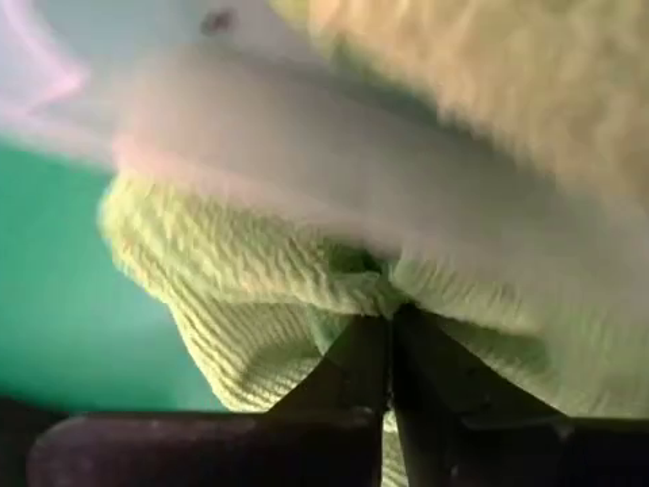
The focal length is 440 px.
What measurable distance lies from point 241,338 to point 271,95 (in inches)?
2.51

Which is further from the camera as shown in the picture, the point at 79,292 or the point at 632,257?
the point at 79,292

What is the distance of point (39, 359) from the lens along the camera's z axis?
0.553 ft

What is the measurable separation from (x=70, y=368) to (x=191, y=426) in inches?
6.45

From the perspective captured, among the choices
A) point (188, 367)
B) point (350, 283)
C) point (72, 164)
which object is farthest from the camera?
point (188, 367)

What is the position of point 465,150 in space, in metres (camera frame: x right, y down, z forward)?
(0.037, -0.024, 0.114)

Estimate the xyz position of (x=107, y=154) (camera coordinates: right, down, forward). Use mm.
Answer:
(-64, -26, 129)

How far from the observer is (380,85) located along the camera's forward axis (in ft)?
0.37

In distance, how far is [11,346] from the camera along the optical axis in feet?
0.55

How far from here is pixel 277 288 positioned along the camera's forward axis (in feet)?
0.35

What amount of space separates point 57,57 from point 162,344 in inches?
3.87

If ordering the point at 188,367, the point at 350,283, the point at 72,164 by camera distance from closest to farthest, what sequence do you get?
the point at 350,283 < the point at 72,164 < the point at 188,367

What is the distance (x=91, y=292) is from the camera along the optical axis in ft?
0.50

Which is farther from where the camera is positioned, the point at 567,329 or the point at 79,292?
the point at 79,292

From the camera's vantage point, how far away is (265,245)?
106 millimetres

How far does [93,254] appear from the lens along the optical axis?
0.15 metres

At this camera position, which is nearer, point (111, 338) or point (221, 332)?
point (221, 332)

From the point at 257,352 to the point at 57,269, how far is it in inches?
3.37

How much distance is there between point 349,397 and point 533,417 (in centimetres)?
2.4

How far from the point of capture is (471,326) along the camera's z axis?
105 millimetres

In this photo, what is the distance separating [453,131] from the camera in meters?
0.11

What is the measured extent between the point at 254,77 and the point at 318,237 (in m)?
0.05

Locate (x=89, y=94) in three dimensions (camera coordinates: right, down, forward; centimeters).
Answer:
(-6.5, -4.2, 12.3)
